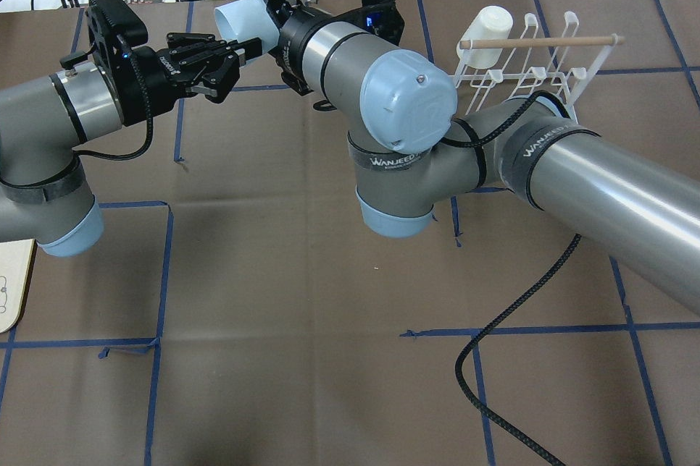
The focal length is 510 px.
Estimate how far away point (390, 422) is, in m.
0.73
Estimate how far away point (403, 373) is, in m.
0.76
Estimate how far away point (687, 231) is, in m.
0.31
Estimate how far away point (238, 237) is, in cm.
86.2
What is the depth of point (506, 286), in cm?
80.7
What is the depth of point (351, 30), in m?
0.47
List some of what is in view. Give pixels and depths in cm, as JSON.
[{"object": "white wire cup rack", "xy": [572, 52], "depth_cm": 98.3}]
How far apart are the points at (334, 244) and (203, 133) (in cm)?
32.9
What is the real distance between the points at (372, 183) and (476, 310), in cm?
41.4
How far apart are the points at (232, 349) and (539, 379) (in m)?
0.46
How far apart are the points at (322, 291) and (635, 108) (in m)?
0.67
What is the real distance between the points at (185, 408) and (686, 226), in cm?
66.6
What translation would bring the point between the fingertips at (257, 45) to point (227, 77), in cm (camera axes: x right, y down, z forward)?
-2.8, 5.3, -5.6
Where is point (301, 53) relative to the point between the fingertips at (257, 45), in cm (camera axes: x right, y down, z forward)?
5.3, 4.0, -9.9
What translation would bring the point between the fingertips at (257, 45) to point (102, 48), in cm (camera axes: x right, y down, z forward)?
-14.0, 4.2, -12.1
